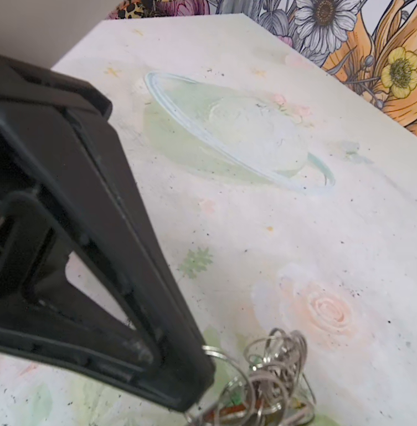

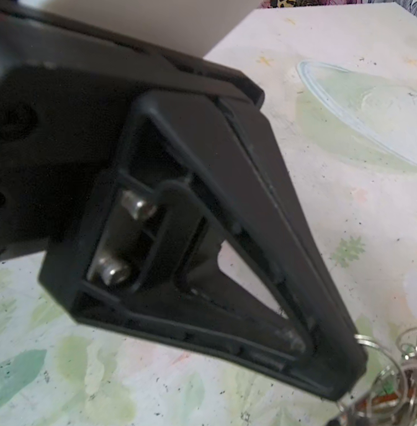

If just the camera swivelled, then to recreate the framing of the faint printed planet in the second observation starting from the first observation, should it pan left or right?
Left
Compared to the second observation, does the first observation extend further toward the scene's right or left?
Right
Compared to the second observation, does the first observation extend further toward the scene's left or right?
Right
